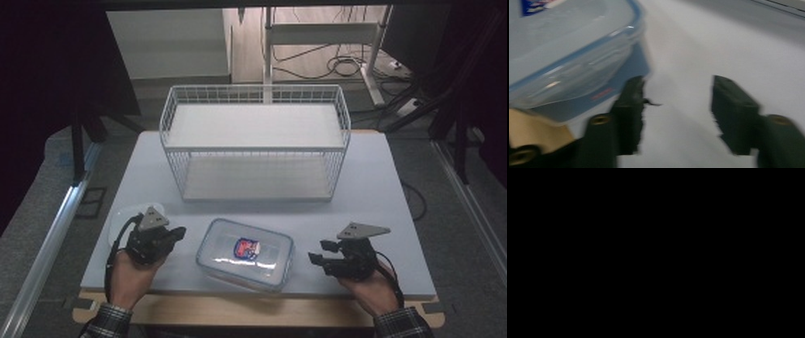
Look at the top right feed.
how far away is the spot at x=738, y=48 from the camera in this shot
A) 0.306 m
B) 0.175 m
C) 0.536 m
B)
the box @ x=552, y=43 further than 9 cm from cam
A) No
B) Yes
B)
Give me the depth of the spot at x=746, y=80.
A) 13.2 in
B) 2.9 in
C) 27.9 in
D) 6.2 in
D)
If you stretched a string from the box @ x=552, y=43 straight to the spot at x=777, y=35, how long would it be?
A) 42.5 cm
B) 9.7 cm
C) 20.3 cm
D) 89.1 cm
C)
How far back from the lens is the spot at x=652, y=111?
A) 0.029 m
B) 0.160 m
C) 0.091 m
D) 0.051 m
B)
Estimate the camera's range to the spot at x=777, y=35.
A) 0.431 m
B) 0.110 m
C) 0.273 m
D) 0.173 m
D)
